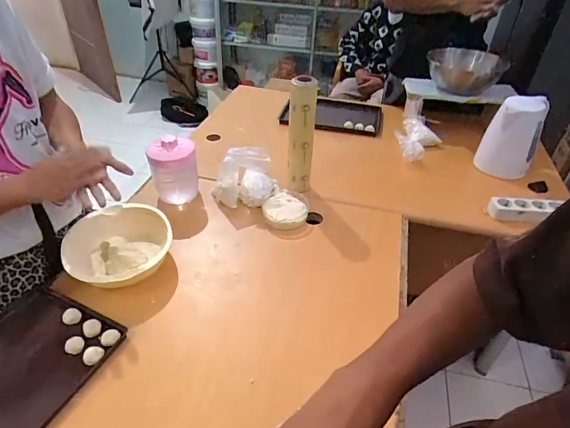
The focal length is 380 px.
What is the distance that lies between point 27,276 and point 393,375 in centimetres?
76.8

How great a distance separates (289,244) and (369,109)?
2.820ft

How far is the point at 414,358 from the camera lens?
0.344m

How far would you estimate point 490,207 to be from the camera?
40.54 inches

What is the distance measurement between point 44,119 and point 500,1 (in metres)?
1.392

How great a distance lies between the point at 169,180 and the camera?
3.303ft

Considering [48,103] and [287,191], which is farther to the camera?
[287,191]

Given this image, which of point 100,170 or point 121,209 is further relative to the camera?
point 121,209

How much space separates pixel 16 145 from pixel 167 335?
46.5cm

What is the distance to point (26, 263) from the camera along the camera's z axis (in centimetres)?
78.2

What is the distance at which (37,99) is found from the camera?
2.648 feet

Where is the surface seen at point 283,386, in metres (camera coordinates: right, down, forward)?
(-0.003, 0.353, 0.793)

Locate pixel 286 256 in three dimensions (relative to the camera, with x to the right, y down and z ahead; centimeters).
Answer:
(0.3, 10.0, 91.1)

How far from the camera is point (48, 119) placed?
32.88 inches

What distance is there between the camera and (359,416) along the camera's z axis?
312mm

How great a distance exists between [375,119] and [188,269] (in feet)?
3.310

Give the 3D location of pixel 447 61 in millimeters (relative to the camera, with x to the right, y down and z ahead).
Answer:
(557, -525, 1311)

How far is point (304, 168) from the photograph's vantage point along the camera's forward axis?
113.2cm

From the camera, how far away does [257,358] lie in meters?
0.804

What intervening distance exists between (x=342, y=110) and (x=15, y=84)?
1080 millimetres

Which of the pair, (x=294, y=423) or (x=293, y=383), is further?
(x=293, y=383)

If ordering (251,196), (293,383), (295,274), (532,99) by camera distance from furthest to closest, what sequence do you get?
(532,99) → (251,196) → (295,274) → (293,383)

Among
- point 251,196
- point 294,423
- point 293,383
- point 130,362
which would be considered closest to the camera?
point 294,423
